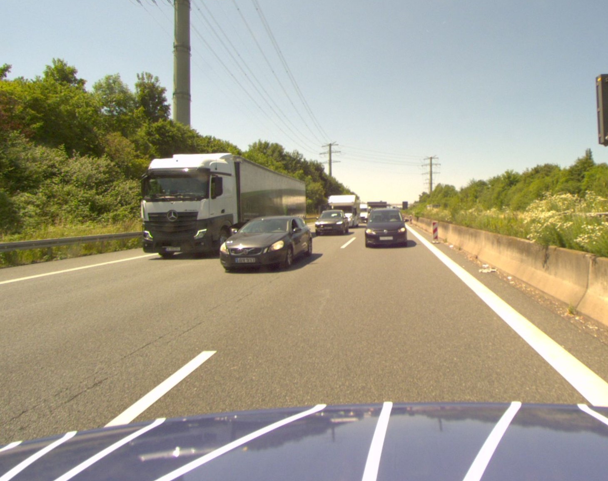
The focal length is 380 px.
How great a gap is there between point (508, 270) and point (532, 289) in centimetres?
158

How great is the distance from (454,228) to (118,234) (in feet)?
53.4

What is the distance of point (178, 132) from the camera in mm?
43545

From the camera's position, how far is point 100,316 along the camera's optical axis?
7468 mm

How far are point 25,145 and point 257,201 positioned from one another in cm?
1538

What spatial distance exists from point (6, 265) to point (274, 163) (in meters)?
56.5

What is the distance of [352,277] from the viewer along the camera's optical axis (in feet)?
31.8

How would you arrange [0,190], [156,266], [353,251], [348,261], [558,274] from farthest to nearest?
[0,190], [353,251], [156,266], [348,261], [558,274]

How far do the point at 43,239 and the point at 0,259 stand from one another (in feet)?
7.12

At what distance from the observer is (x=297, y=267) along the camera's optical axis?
38.5 feet

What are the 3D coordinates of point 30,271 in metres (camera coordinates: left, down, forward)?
(8.27, 0.90, 14.44)

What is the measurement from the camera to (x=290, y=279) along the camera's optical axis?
9.82 meters

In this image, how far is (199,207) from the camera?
14374 millimetres

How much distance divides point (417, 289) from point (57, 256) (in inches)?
610

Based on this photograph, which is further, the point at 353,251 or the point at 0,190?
the point at 0,190

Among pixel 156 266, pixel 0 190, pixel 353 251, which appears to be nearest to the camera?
pixel 156 266

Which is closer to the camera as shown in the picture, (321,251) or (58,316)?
(58,316)

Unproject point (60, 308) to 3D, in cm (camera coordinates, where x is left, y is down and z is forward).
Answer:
(432, 121, 841)

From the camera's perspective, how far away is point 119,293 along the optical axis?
31.4 ft

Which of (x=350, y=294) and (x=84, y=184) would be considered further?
(x=84, y=184)

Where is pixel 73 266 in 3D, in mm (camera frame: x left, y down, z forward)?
(7523, 798, 15300)

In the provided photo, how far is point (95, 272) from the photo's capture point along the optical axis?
13370 millimetres

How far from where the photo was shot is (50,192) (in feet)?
77.4
